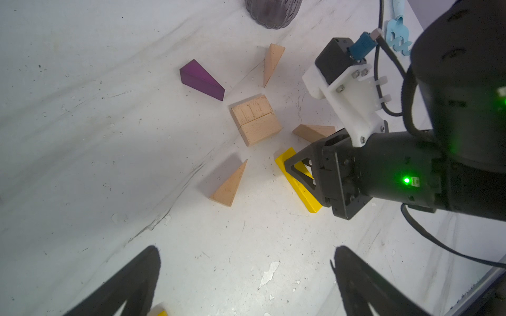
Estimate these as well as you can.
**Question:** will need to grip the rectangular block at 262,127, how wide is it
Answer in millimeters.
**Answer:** roughly 30 mm

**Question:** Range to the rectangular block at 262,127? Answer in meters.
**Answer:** roughly 0.257 m

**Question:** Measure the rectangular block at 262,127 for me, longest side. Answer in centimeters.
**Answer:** roughly 5.9 cm

